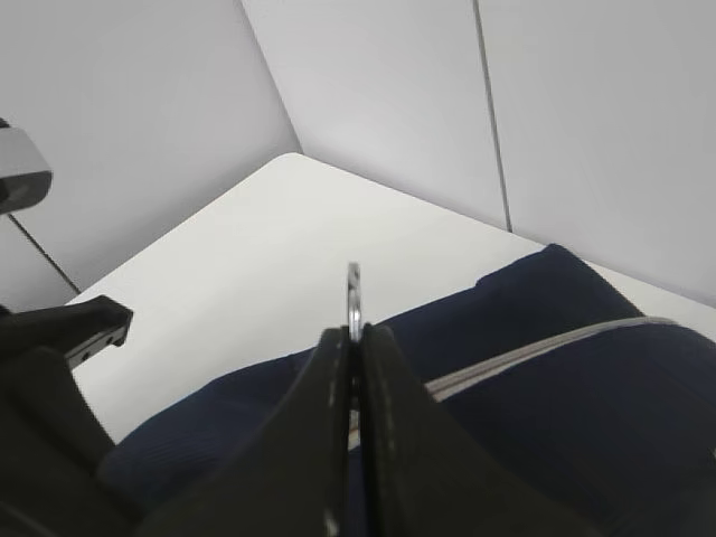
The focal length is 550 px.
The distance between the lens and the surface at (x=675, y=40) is 319 mm.
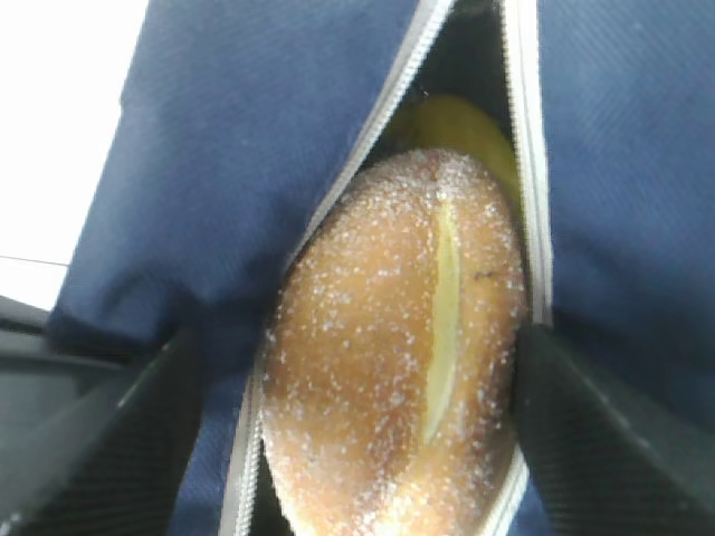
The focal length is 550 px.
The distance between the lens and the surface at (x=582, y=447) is 89 mm.
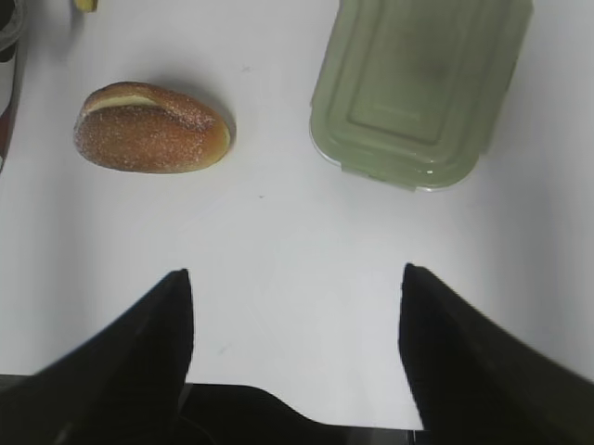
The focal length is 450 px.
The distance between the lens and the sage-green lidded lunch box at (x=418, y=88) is 259 mm.
